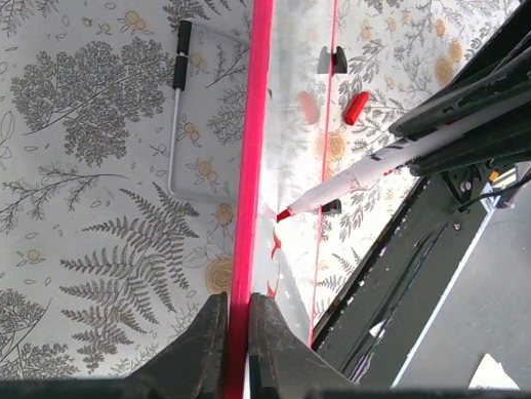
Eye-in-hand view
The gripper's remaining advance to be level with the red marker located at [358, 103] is 35 cm.
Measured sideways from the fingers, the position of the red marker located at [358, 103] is 12 cm to the right.
